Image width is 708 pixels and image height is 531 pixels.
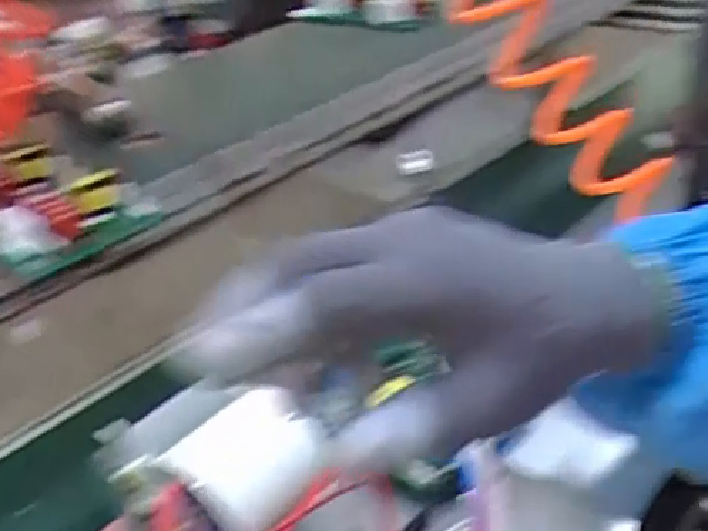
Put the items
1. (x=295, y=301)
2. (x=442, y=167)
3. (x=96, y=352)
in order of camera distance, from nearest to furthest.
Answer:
(x=295, y=301) < (x=96, y=352) < (x=442, y=167)

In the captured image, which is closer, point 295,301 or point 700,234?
point 295,301

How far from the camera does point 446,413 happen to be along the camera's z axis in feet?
0.812

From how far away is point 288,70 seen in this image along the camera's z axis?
112.3 cm

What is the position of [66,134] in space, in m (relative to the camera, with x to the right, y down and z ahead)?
(-0.312, -0.142, 0.879)

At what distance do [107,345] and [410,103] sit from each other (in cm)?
54.4

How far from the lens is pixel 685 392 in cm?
29.3

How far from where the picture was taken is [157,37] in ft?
4.408

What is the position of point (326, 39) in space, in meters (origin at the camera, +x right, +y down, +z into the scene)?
(-0.034, -0.288, 1.030)

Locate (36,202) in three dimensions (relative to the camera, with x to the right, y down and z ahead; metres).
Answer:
(-0.249, -0.049, 0.632)

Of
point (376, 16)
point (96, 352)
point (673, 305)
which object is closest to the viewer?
point (673, 305)

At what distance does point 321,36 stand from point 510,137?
706 mm

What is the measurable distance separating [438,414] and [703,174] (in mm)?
700

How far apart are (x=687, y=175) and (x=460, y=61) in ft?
0.960

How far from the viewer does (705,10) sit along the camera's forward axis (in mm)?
1998

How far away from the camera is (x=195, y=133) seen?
1.355m

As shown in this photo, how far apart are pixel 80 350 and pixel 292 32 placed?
52.3 cm

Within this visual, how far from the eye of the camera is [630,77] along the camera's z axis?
191.8cm

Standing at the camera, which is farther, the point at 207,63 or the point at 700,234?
the point at 207,63

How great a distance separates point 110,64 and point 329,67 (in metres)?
0.384

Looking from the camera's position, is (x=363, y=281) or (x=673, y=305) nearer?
(x=363, y=281)

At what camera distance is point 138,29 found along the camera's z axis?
4.319ft

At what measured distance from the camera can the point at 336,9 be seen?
3.442 feet
